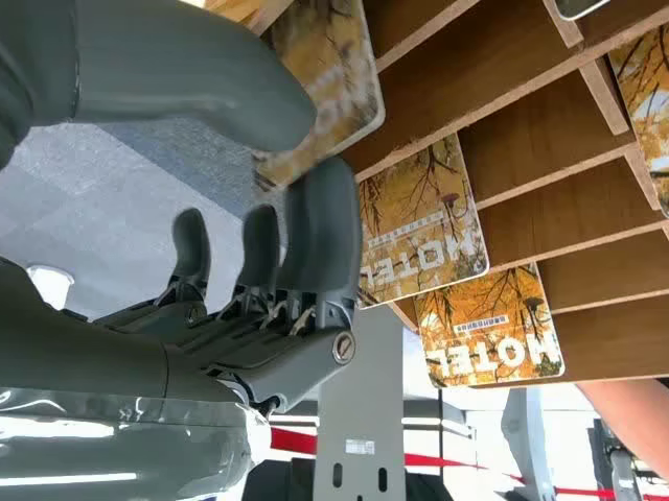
1. Say the depth of the card rack at pixel column 544, row 136.
around 15.9 centimeters
2. Looking at this photo, what's the depth of point column 456, row 253?
around 17.2 centimeters
3. Please report the distance between the lens and point column 668, row 187.
around 13.0 centimeters
4. Is point column 629, row 140 in front of point column 526, row 169, as seen from the camera?
yep
5. Find the distance between point column 594, row 366 and the camera.
around 20.5 centimeters
